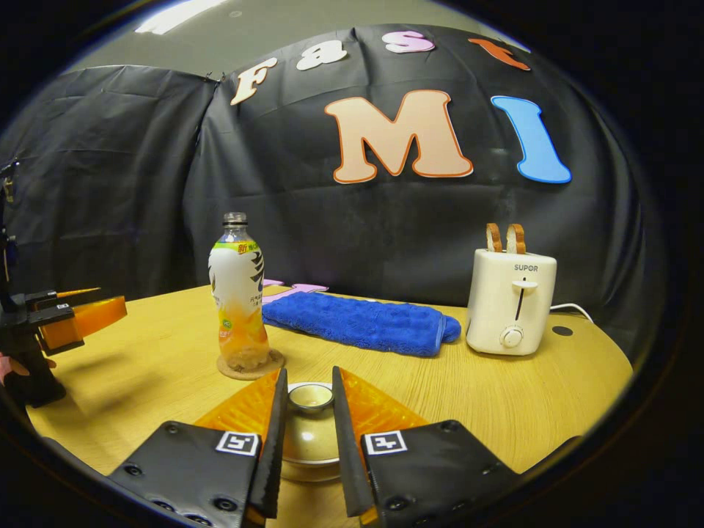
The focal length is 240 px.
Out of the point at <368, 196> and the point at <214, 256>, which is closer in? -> point at <214, 256>
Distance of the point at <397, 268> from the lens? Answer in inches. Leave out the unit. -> 26.6
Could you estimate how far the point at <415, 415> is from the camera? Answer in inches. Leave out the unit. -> 3.3
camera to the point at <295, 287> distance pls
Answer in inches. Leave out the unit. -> 31.2
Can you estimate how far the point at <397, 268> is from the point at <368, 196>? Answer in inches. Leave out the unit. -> 9.9
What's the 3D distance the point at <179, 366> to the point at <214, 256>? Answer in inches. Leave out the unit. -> 7.8
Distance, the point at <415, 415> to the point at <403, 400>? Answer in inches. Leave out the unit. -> 7.0
